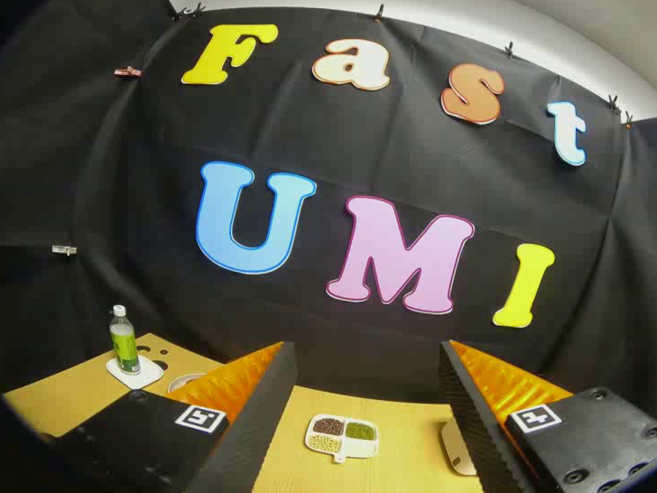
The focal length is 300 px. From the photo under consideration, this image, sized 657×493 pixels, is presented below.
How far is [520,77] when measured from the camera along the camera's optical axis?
63.5cm

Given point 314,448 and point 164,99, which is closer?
point 314,448

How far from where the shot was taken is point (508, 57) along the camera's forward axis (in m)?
0.629

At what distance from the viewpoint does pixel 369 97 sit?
694mm

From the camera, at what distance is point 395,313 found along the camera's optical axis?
756 mm

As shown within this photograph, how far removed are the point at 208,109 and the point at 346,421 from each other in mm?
1019

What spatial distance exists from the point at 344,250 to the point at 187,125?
24.98 inches

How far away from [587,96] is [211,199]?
131.8 cm

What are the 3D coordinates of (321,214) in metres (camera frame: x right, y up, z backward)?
(-0.018, 0.092, -0.742)

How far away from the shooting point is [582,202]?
0.664m

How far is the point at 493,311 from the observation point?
73.3 centimetres

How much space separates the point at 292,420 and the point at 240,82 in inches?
40.87

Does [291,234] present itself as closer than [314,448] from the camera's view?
No

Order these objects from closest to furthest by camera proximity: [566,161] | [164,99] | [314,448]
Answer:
1. [314,448]
2. [566,161]
3. [164,99]

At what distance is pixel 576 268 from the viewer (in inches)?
27.25

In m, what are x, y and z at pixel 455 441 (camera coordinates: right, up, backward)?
(0.239, -0.481, -0.447)

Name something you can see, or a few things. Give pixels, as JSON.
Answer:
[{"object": "pale wooden table", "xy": [403, 471]}]

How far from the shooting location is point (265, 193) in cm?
74.9
